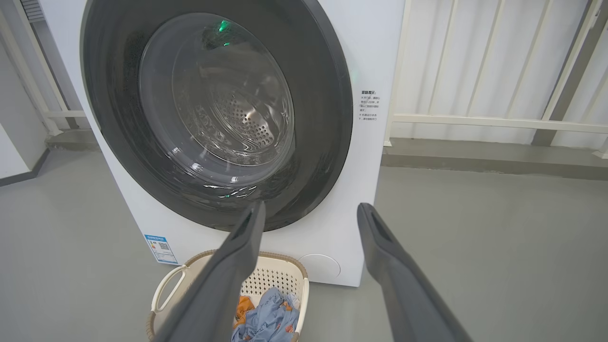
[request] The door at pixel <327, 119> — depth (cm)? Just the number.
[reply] 33.9
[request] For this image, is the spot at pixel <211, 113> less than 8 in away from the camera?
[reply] No
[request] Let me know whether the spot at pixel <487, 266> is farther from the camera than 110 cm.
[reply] No
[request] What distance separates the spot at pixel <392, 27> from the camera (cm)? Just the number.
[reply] 30.9
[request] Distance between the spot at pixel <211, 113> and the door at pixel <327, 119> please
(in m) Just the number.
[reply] 0.265
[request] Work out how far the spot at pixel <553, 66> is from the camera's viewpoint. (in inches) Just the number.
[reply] 38.3
